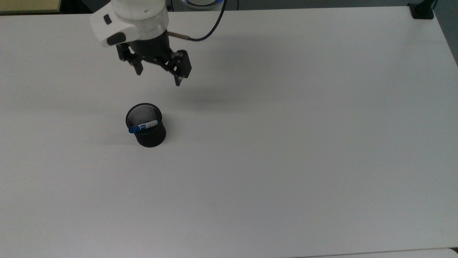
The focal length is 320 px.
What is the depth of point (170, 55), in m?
0.63
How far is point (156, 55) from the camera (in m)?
0.60
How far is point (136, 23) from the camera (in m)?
0.51
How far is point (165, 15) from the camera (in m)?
0.54
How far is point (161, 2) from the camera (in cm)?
51.5
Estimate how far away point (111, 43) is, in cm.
53.3
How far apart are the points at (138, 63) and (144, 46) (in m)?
0.13
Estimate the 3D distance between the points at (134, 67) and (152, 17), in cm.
21.5
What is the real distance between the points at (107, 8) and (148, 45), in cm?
8.8
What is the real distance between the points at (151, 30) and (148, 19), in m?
0.02
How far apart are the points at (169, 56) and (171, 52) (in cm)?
0.9
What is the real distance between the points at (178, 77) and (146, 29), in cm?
16.6
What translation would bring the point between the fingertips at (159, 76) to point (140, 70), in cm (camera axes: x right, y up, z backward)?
-4.2, 1.3, 0.6
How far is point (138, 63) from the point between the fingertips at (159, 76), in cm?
5.3
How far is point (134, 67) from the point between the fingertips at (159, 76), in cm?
5.6
